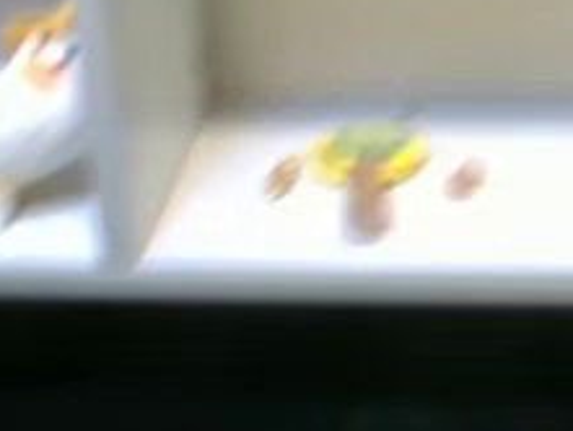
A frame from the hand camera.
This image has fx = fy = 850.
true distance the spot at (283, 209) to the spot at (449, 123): 5 inches
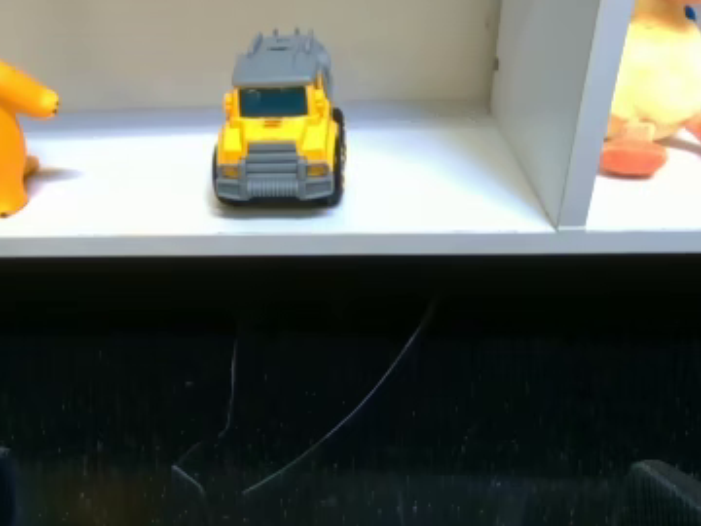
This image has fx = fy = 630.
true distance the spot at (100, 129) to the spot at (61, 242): 6 inches
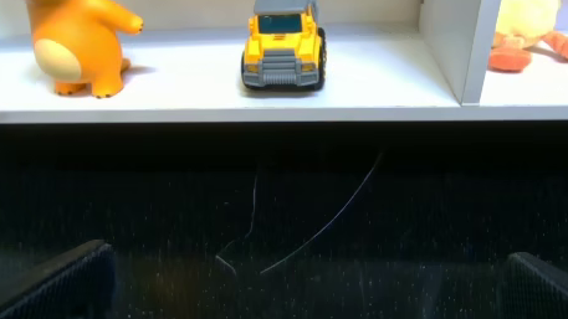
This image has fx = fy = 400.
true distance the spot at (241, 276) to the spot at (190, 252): 2 inches
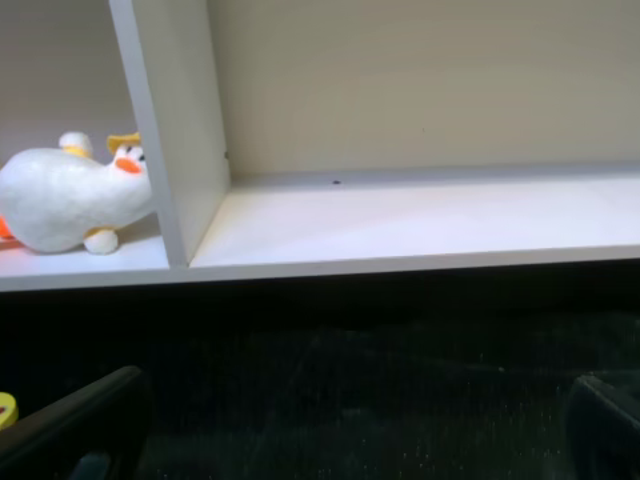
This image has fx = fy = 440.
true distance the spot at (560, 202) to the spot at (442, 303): 6 inches
